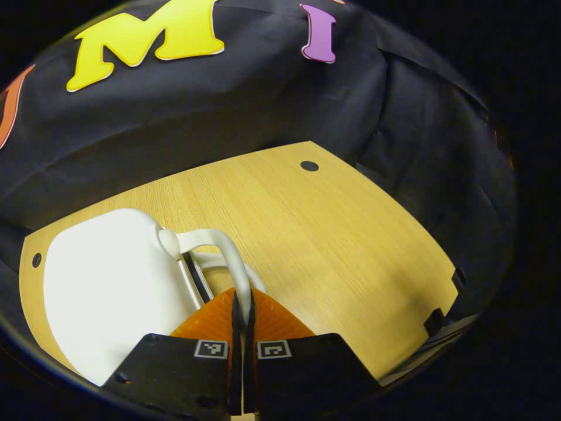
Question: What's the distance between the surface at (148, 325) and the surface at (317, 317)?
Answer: Measured point to point, the surface at (148, 325) and the surface at (317, 317) are 242 millimeters apart.

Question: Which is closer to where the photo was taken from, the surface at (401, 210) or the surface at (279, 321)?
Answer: The nearer to the camera, of the surface at (401, 210) and the surface at (279, 321), is the surface at (279, 321).

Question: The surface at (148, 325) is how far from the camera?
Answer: The z-distance from the camera to the surface at (148, 325) is 88 millimeters.

